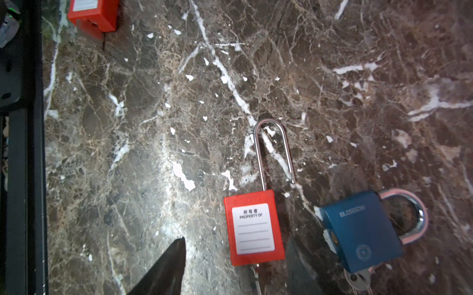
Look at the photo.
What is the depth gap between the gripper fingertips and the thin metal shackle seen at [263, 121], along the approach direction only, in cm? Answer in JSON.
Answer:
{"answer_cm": 8.5}
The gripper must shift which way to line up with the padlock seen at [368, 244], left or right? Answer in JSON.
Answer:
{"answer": "right"}
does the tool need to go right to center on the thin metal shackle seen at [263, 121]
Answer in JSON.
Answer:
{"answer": true}
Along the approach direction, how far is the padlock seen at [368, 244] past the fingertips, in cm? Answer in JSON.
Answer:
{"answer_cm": 1.4}
